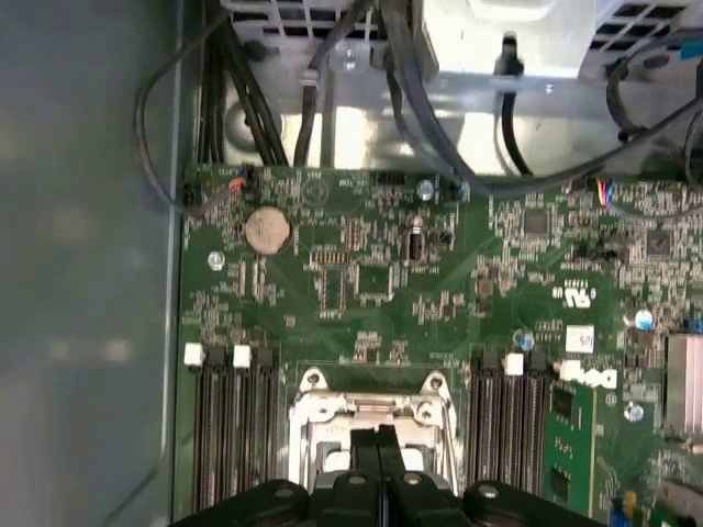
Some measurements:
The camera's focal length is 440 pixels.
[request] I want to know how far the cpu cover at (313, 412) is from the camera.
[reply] about 19.3cm
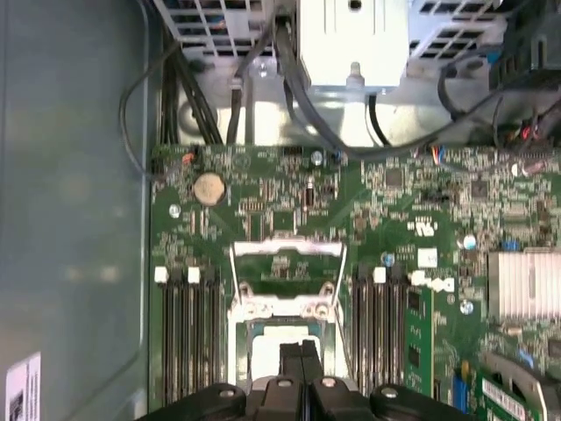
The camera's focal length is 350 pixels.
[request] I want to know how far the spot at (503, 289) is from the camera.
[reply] about 22.1cm
